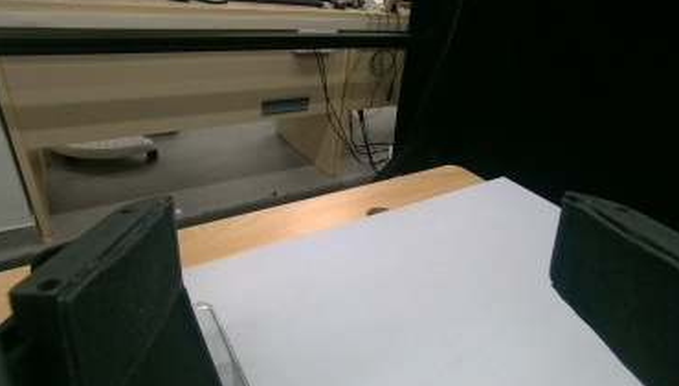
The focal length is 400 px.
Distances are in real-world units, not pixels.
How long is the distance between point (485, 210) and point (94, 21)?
44.53 inches

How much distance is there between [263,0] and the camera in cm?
149.0

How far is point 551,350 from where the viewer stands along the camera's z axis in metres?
0.382

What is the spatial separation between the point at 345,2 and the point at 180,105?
830mm

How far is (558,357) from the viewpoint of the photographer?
375mm

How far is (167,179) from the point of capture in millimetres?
1728

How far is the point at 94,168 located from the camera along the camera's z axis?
1.728 meters

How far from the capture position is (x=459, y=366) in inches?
13.88

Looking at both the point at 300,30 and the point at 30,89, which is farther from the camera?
the point at 300,30

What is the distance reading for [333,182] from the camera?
1884 mm

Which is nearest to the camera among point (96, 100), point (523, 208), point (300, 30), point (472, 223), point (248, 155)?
point (472, 223)

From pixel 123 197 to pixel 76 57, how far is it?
0.618m

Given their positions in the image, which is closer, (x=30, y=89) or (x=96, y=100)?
(x=30, y=89)

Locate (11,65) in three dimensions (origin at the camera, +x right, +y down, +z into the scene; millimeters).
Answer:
(-905, -352, 1049)

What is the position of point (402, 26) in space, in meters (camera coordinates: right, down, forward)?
(0.265, -0.700, 1.670)

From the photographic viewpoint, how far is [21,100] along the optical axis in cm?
109.9

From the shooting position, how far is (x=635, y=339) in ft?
0.235

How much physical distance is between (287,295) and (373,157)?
175.0 centimetres

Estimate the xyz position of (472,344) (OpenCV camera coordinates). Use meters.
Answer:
(0.123, 0.140, 0.375)

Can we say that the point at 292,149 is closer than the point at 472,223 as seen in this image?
No

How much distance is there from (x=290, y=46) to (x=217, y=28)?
0.314 metres

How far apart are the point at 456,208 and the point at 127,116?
3.799ft

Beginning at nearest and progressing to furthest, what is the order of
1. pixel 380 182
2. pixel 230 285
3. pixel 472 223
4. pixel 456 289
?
pixel 230 285 → pixel 456 289 → pixel 472 223 → pixel 380 182
